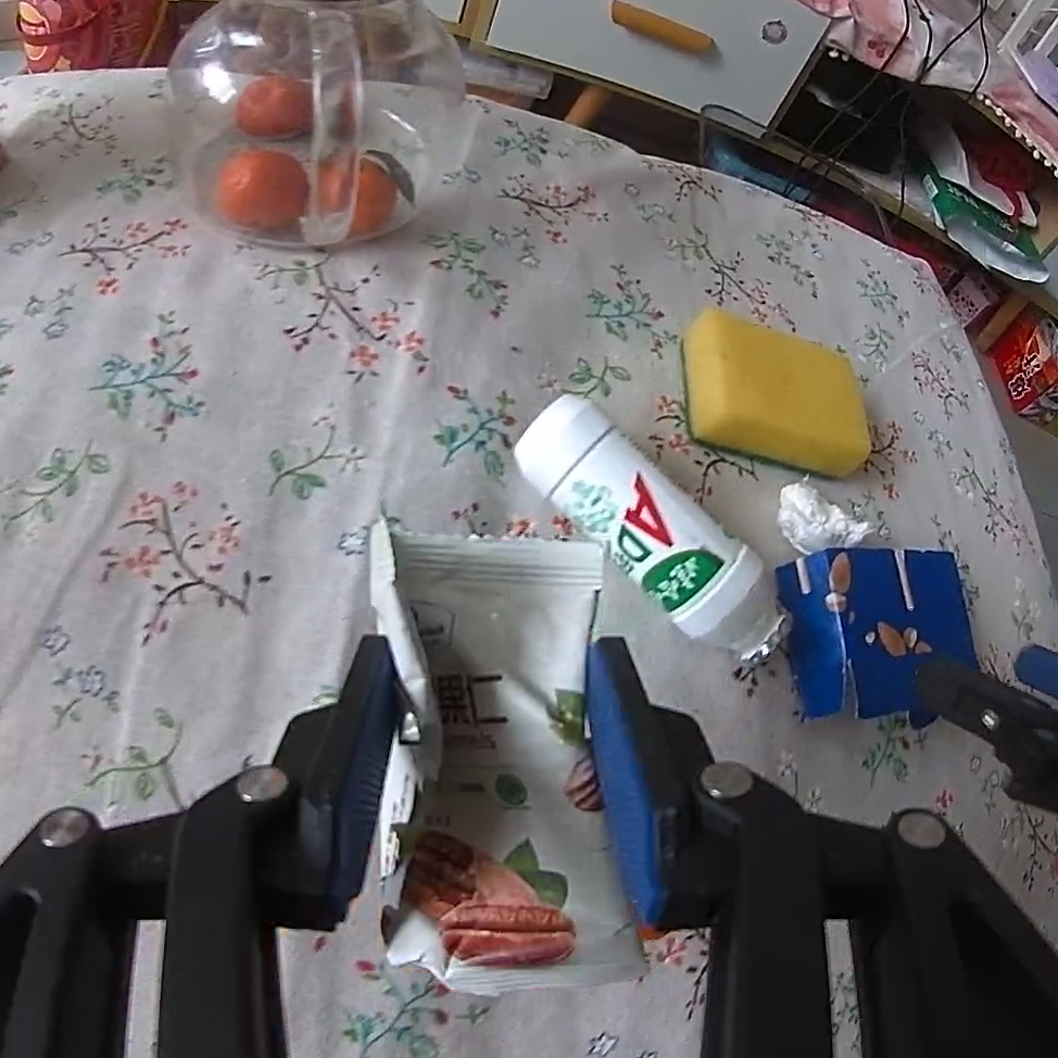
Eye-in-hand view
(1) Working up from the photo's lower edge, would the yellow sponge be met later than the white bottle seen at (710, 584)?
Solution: Yes
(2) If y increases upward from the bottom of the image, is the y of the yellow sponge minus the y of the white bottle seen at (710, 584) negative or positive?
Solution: Positive
